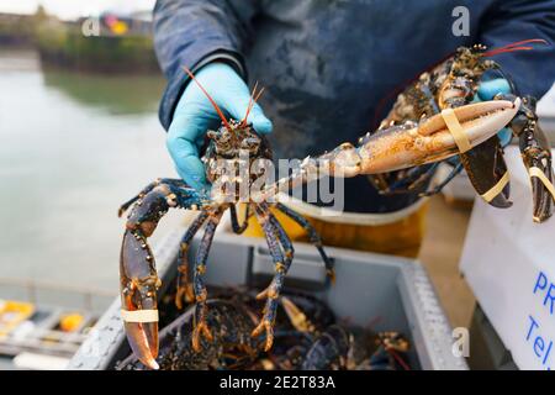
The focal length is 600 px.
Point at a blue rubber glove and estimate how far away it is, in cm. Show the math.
Pixel: (207, 117)
Opposite edges: (178, 172), (234, 70)
Span in the image = sqrt((234 - 178)^2 + (172 - 70)^2) = 116 px
Real span ≈ 12.3 cm
Depth = focal length * real span / span in the image = 600 * 12.3 / 116 = 63.6 cm
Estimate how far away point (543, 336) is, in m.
0.576
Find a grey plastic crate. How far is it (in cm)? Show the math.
Pixel: (347, 296)
Opposite edges: (117, 300), (435, 296)
Span in the image = sqrt((435 - 117)^2 + (300 - 296)^2) = 318 px
Real span ≈ 41.5 cm
Depth = focal length * real span / span in the image = 600 * 41.5 / 318 = 78.3 cm
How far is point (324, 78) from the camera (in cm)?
77.3
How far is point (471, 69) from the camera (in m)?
0.629
